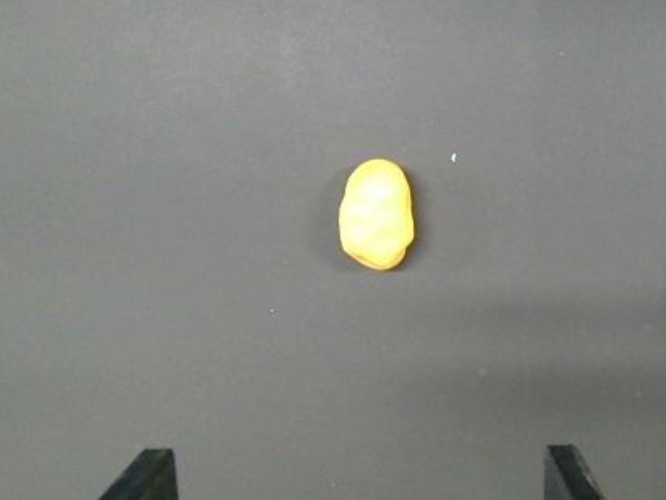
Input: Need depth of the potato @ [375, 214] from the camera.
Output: Roughly 51.8 centimeters from the viewpoint.
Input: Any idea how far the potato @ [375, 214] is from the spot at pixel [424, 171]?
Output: I get 7.1 centimeters.
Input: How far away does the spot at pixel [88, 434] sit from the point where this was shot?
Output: Approximately 64.5 centimeters.
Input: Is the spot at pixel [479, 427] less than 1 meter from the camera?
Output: Yes.
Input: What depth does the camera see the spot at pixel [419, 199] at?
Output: 55.9 centimeters, roughly.
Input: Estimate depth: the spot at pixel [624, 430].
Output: Roughly 56.4 centimeters.
